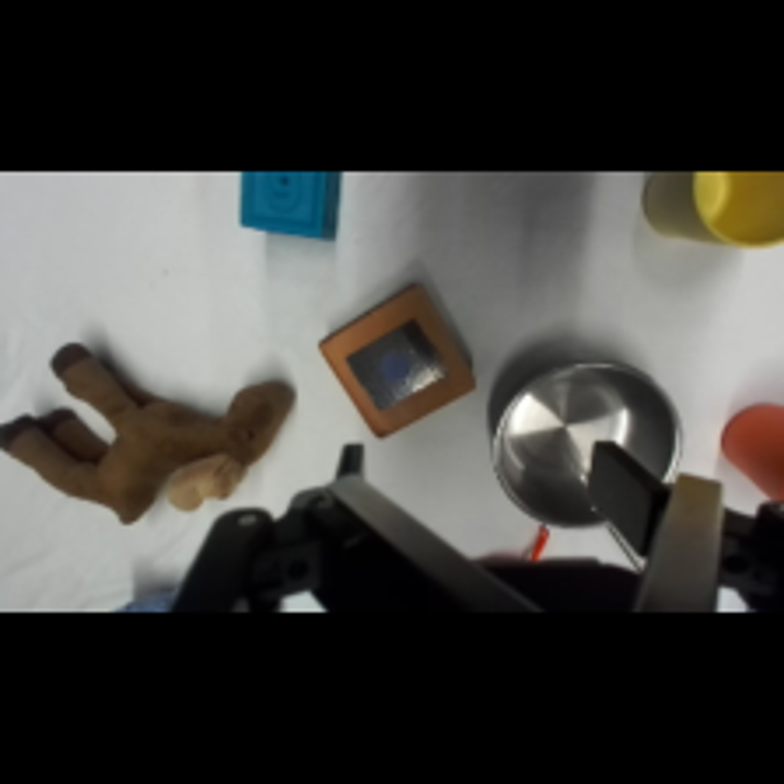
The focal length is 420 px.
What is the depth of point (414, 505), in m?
0.38
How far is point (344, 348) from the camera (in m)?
0.31
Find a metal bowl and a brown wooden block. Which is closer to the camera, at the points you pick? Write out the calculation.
Metal bowl: pixel (544, 449), depth ≈ 35.5 cm
Brown wooden block: pixel (442, 372), depth ≈ 31.3 cm
Compare the depths: 31.3 < 35.5
Closer: brown wooden block
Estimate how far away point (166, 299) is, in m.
0.35
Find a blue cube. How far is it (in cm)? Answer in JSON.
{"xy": [278, 201], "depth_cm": 27.9}
